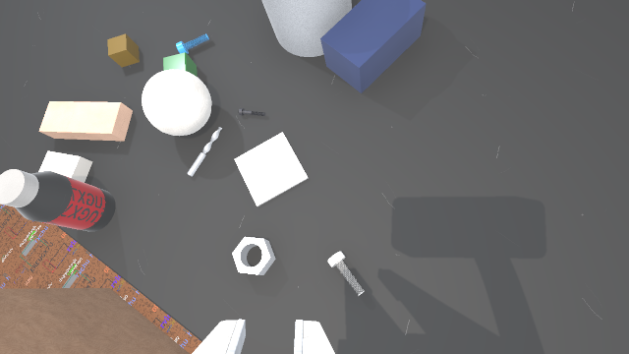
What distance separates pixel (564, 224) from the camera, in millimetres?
297 mm
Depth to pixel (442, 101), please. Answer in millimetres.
348 mm
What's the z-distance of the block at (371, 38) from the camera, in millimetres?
329 mm
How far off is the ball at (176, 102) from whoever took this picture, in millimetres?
329 mm
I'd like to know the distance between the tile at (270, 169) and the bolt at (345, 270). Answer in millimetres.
124 mm
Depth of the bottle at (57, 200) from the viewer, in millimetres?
307 mm
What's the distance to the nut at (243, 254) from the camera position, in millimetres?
325 mm
